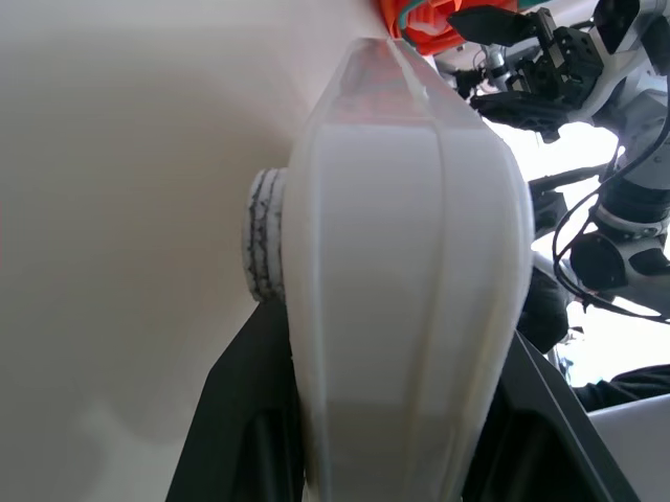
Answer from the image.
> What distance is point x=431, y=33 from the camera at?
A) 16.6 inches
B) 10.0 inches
A
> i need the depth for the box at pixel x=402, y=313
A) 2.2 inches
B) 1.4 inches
A
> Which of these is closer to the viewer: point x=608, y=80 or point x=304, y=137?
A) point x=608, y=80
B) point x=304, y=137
B
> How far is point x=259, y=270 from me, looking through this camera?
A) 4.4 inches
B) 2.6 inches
B
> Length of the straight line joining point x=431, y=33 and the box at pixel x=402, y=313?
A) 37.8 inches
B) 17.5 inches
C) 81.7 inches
B
